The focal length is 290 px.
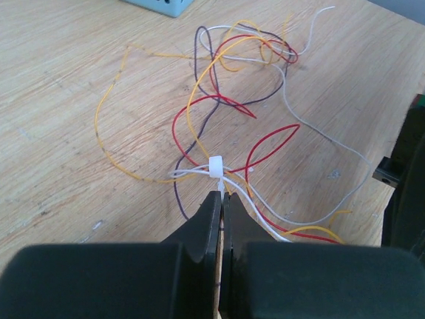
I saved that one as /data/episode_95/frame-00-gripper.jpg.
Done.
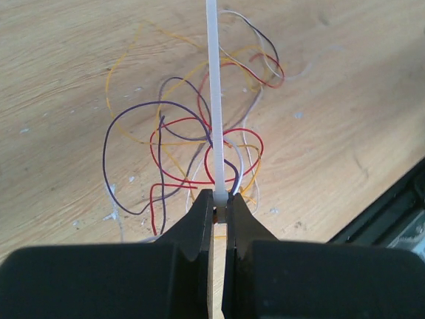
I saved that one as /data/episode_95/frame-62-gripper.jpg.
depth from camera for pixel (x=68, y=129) Roughly 13.0 inches
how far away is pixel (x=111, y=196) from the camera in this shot Roughly 13.0 inches
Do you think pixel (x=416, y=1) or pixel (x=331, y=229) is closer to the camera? Pixel (x=331, y=229)
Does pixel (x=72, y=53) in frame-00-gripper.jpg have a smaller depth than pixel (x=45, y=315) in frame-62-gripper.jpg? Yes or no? No
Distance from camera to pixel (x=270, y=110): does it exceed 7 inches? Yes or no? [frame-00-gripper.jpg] Yes
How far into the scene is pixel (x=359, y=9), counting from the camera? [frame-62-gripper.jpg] Roughly 19.0 inches
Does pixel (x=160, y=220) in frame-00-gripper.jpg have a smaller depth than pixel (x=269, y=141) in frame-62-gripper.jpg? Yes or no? Yes
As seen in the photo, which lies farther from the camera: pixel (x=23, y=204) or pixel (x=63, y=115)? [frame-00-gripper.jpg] Pixel (x=63, y=115)
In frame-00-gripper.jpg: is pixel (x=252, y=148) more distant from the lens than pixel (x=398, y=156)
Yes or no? Yes
